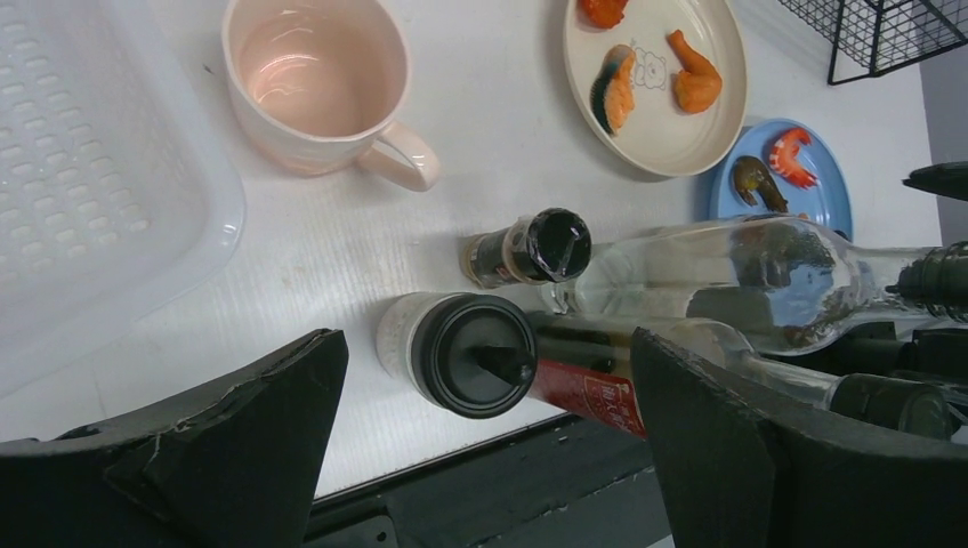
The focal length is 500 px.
After a left-right mirror of this image, would the part of the dish at [674, 143] sit in the right or left half?
(A) left (B) right
=> A
Which side of the photo, top or bottom, should a crop start from so that the mug at [317, 56] disappears before the black-lidded jar at [454, 337]?
(A) top (B) bottom
=> A
Is the smaller spice bottle at [535, 254]'s pixel column index in the image lower than the mug at [317, 56]'s?
(A) no (B) yes
=> A
If the smaller spice bottle at [535, 254] and the mug at [317, 56] traded places, would the smaller spice bottle at [535, 254] end up to the right or left of the mug at [317, 56]?
(A) right (B) left
=> B
Which vertical rule-of-thirds line is the dish at [674, 143] nearer to: left or right?
(A) right (B) left
=> A
